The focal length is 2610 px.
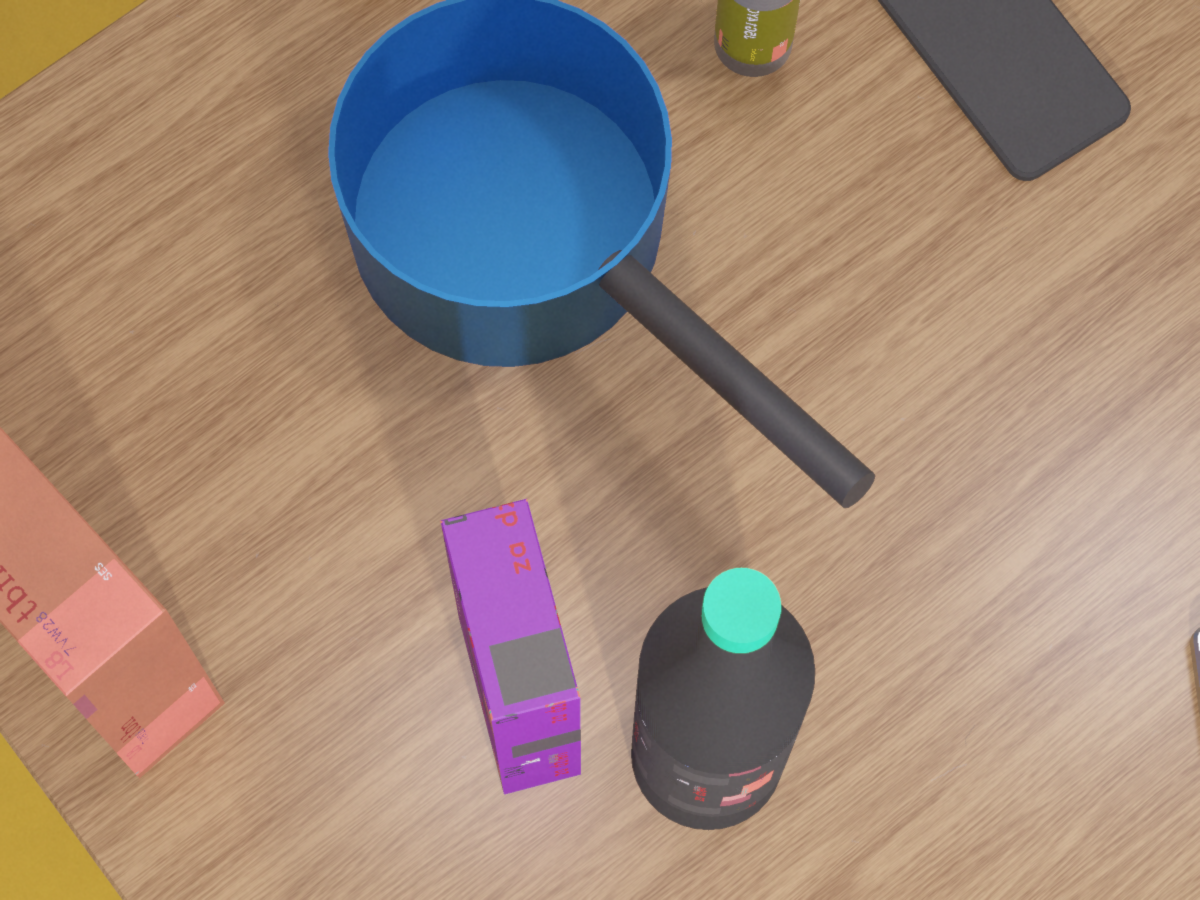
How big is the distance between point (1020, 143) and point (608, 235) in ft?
0.738

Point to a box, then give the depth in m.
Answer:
(515,645), 1.126 m

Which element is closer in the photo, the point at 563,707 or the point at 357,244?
the point at 563,707

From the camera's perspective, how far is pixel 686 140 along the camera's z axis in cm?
139.6

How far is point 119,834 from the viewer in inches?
50.47

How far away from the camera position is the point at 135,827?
1.283m

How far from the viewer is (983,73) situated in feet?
4.591

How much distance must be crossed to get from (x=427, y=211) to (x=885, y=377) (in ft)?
0.840

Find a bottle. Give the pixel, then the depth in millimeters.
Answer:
(719, 701), 1076 millimeters

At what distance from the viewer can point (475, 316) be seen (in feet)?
4.203

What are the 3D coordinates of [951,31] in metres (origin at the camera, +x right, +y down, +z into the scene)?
(0.189, -0.225, 1.407)

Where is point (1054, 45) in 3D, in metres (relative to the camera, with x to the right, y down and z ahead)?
(0.244, -0.218, 1.405)

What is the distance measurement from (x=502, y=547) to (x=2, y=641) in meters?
0.314

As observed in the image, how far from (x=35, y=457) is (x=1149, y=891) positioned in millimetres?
601

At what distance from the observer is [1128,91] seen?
4.612 feet

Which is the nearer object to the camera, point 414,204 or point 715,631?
point 715,631

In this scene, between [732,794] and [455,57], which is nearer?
[732,794]

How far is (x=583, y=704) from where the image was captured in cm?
130.3

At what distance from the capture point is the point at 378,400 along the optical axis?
1350 mm
